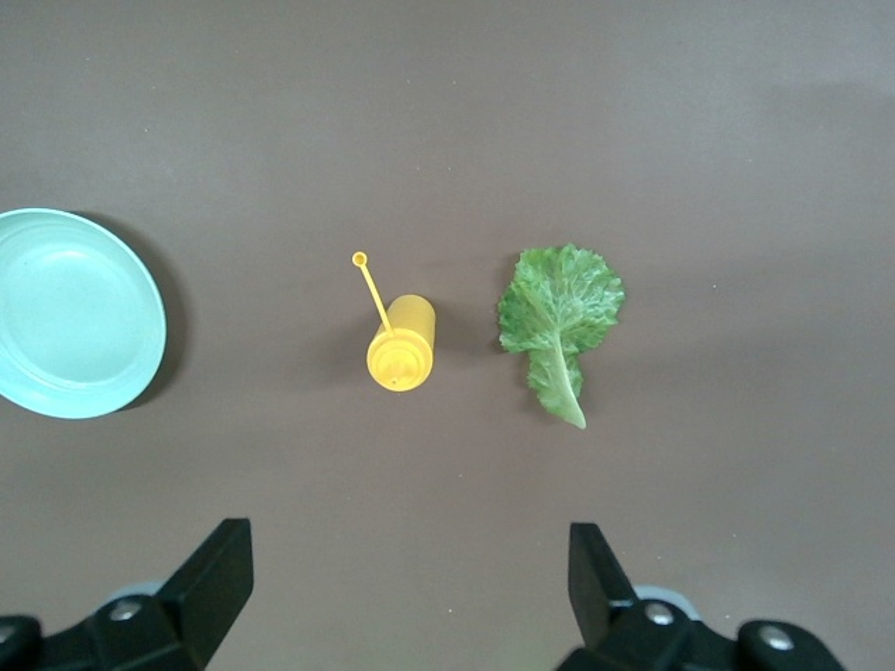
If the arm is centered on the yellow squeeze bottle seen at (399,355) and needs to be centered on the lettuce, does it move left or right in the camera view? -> right
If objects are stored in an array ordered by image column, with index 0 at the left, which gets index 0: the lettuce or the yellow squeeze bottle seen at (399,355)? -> the yellow squeeze bottle
